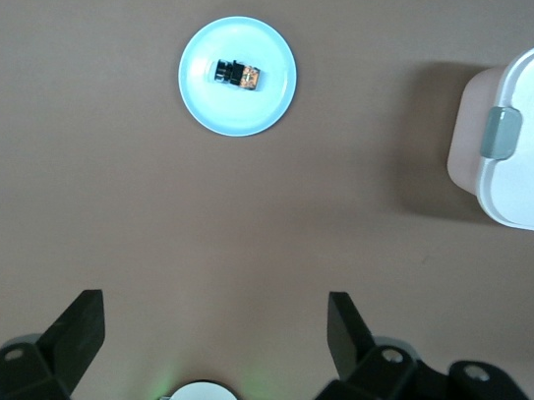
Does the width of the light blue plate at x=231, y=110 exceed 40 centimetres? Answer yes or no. No.
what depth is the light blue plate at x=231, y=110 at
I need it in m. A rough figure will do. Around 0.62 metres.
